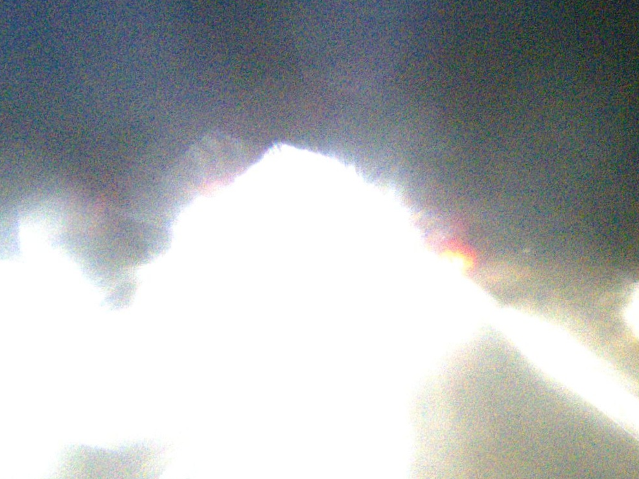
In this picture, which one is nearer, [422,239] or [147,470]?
[147,470]

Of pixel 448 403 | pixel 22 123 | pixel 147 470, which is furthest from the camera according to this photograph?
pixel 22 123

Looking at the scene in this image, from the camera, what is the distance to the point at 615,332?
12.3 meters

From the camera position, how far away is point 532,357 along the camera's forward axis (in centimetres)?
1406

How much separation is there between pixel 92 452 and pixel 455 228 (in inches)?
791

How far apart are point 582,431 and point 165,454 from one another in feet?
10.8

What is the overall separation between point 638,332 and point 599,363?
586mm

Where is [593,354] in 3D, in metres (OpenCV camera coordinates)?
(3.43, 1.38, 12.79)

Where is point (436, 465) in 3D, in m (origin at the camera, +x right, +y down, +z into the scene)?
(0.82, 1.50, 7.21)

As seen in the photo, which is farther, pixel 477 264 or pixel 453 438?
pixel 477 264

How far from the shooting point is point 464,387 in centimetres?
1099

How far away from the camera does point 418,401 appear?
31.9 ft

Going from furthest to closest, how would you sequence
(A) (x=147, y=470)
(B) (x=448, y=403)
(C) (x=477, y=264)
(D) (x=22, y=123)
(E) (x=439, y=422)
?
1. (D) (x=22, y=123)
2. (C) (x=477, y=264)
3. (B) (x=448, y=403)
4. (E) (x=439, y=422)
5. (A) (x=147, y=470)

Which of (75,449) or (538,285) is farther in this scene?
(538,285)

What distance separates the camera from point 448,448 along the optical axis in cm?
767

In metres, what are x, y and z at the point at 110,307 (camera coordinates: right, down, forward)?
(-1.69, 0.53, 8.74)

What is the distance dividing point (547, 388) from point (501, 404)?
1668 mm

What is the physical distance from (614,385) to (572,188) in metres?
32.6

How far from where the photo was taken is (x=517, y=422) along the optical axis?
8.83 m

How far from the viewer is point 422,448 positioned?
7.86m

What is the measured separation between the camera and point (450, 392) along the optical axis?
35.8ft

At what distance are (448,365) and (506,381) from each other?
61.6 inches

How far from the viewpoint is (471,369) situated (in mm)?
12848
